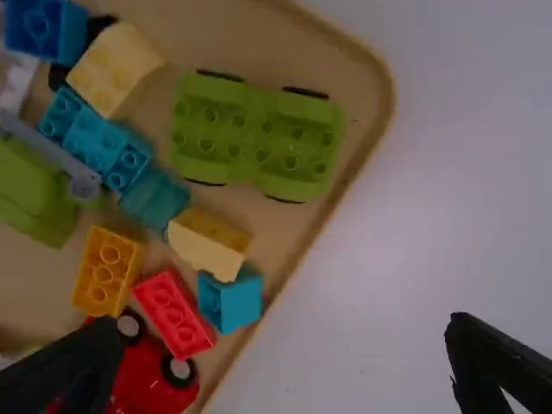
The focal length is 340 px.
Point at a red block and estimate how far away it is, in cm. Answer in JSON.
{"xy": [172, 311], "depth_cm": 23.1}
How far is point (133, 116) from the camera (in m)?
0.206
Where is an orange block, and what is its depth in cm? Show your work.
Position in the image: (107, 272)
Edge pixels: (80, 267), (133, 281)
Span in the image = sqrt((133 - 80)^2 + (281 - 267)^2) = 55 px
Physical span ≈ 3.4 cm
Distance = focal length * physical span / span in the image = 340 * 3.4 / 55 = 21.0 cm
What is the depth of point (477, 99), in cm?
19.0
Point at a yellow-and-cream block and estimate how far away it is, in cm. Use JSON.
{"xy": [210, 242], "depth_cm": 19.3}
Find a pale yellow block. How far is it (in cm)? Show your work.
Position in the image: (115, 69)
Edge pixels: (84, 98), (145, 37)
Span in the image = sqrt((145 - 84)^2 + (98 - 37)^2) = 86 px
Physical span ≈ 4.9 cm
Distance = focal length * physical span / span in the image = 340 * 4.9 / 86 = 19.4 cm
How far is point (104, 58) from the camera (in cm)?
18.1
